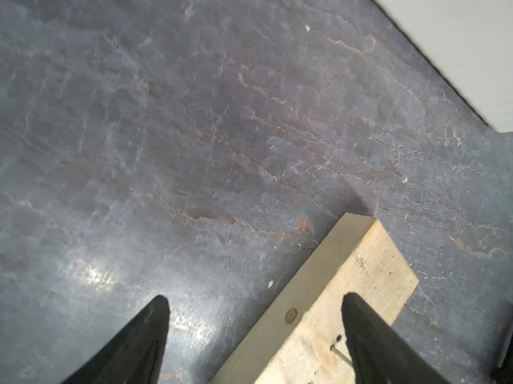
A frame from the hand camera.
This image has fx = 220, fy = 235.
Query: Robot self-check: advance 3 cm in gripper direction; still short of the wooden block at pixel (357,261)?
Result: Yes
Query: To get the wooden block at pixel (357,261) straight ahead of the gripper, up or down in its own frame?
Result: Down
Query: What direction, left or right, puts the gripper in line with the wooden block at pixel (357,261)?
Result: Right
